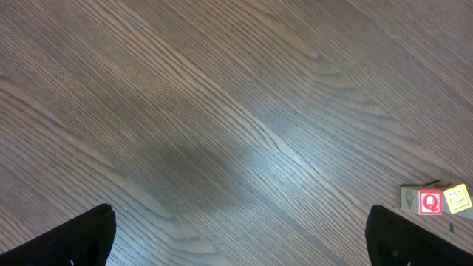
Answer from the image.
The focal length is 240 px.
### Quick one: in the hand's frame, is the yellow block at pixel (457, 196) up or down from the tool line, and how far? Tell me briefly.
Shift 12.7 cm down.

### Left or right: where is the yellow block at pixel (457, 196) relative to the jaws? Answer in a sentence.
Relative to my fingers, the yellow block at pixel (457, 196) is on my right.

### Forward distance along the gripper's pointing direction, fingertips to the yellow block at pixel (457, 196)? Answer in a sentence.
To be level with the yellow block at pixel (457, 196), the gripper must still advance 15.9 cm.

